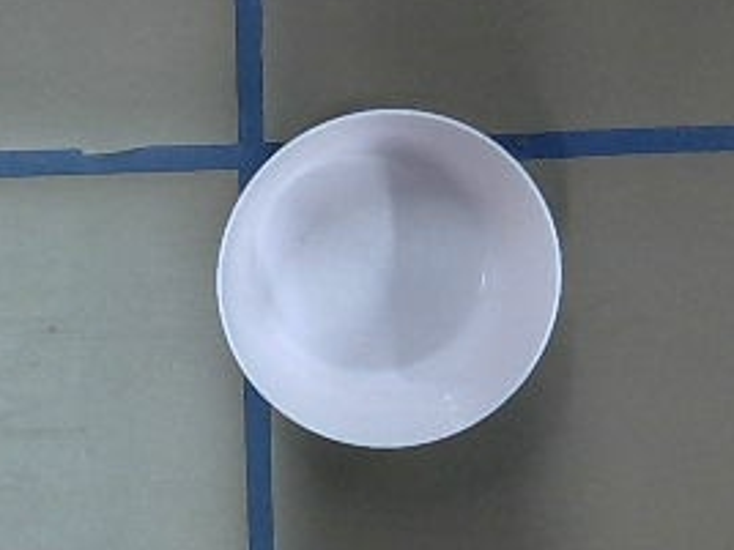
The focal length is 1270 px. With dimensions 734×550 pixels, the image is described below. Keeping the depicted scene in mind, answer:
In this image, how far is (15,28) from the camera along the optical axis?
45.8 centimetres

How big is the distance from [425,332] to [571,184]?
78 mm

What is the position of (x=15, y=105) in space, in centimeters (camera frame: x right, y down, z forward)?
(-13.1, -6.4, 46.3)

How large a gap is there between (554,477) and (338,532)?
0.286ft

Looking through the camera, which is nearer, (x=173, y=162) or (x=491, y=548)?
(x=173, y=162)

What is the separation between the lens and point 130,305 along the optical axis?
0.481 m

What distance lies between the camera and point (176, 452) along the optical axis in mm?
493

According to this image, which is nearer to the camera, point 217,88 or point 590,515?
point 217,88

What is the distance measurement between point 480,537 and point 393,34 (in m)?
0.200

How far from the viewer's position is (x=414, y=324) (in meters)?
0.491

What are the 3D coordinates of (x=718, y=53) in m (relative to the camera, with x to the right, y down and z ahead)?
(0.129, -0.082, 0.490)

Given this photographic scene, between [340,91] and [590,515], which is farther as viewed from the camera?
[590,515]

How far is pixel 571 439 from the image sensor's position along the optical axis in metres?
0.510

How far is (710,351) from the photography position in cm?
51.0

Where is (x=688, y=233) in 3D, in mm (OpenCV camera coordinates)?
(120, -16, 501)

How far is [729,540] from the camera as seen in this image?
1.720 ft

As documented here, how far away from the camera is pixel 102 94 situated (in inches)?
18.35

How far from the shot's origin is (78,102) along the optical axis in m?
0.466

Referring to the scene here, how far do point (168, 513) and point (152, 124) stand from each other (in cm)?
15.3

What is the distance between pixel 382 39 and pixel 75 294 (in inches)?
5.93

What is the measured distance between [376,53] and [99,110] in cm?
10.5
